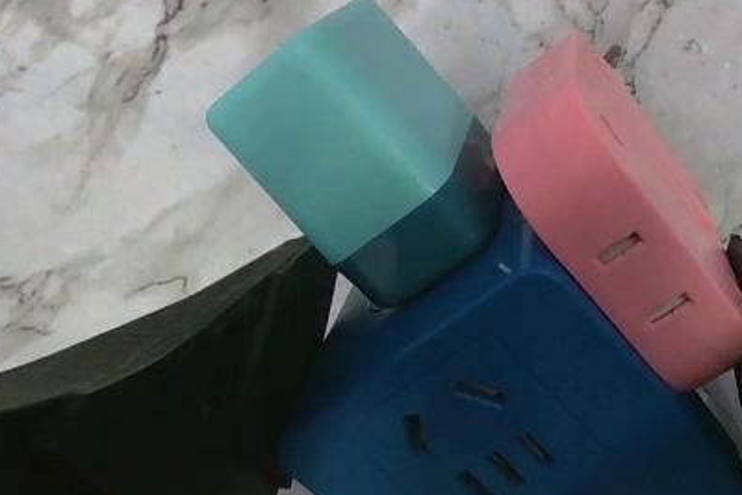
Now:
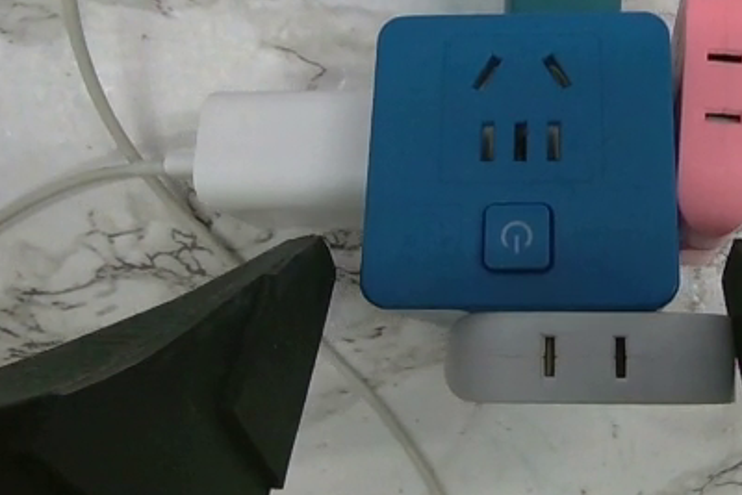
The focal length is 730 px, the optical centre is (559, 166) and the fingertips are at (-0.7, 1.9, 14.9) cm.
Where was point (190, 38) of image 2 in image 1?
[76, 336]
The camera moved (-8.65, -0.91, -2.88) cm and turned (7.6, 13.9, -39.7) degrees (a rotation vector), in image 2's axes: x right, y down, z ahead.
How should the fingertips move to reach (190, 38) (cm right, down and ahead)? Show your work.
Match in image 1: (76, 336)
Lens distortion: small
With the camera's turn undone = (76, 336) rotated by (-7.6, -13.9, 39.7) degrees = (-262, -25)
Shift in x = -262 - 190 = -452 px
Pixels from centre = -262 - 559 = -821 px
Depth = (focal length · move right - pixels from centre · move ahead) / shift = (730 · (-8.65) - (-821) · (-2.88)) / (-452) = (-6314.5 - 2364.48) / (-452) = -8678.98 / (-452) = 19.2 cm
Right of the camera = (x - centre x) · depth / focal length = (190 - 559) · 19.2 / 730 = -9.7 cm
Down from the camera = (y - centre y) · depth / focal length = (38 - 166) · 19.2 / 730 = -3.4 cm
From the fingertips = (right, down, depth) - fingertips = (-9.7, -3.4, 19.2) - (-0.7, 1.9, 14.9) = (-9.0, -5.3, 4.3) cm
If I closed now, would that point be between the fingertips? no
